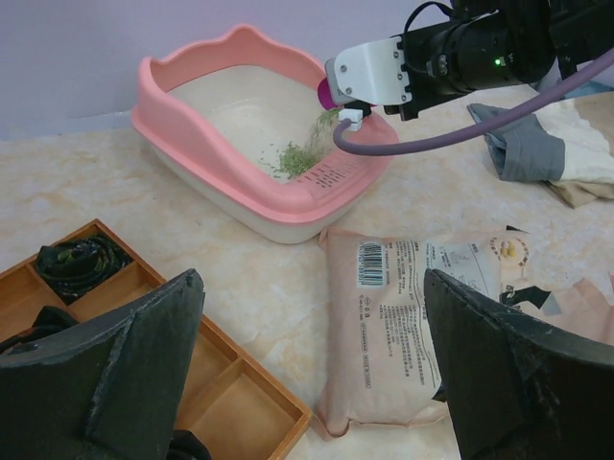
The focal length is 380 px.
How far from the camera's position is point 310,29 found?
25.70 inches

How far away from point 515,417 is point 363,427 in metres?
0.334

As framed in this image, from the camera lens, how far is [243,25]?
23.47 inches

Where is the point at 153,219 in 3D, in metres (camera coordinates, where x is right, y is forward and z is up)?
(-0.223, 0.525, 0.015)

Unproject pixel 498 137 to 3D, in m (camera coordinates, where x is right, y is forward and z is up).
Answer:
(0.352, 0.703, 0.176)

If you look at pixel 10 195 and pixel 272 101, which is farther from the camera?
pixel 272 101

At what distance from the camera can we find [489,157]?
68.9cm

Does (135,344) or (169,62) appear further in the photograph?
(169,62)

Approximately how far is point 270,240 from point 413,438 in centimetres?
29.2

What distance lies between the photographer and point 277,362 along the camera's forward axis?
41.1 centimetres

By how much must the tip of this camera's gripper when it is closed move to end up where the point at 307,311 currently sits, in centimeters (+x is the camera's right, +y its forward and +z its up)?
(-0.6, 30.5, -7.9)

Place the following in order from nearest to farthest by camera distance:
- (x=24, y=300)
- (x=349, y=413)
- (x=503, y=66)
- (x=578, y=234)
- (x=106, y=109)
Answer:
(x=503, y=66) → (x=349, y=413) → (x=24, y=300) → (x=578, y=234) → (x=106, y=109)

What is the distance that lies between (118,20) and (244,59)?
198mm

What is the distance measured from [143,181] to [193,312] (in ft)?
1.625

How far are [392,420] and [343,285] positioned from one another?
0.143m

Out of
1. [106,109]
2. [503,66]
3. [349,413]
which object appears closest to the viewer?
[503,66]

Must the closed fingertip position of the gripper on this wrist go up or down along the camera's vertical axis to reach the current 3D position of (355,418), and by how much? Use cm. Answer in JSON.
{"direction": "down", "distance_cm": 15.3}

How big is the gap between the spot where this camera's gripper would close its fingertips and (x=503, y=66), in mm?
238

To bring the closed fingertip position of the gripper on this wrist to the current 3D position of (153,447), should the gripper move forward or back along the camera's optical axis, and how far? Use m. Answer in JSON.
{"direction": "back", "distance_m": 0.045}

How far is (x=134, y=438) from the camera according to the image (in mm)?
93

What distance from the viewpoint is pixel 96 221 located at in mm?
452

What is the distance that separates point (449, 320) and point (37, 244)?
0.540 metres

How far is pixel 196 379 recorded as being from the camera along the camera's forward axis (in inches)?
15.26

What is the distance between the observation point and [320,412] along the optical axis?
37.2 centimetres

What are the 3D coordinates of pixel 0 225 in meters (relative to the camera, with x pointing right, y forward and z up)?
(-0.417, 0.497, 0.007)

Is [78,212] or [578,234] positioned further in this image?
[578,234]

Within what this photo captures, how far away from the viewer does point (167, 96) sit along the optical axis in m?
0.474
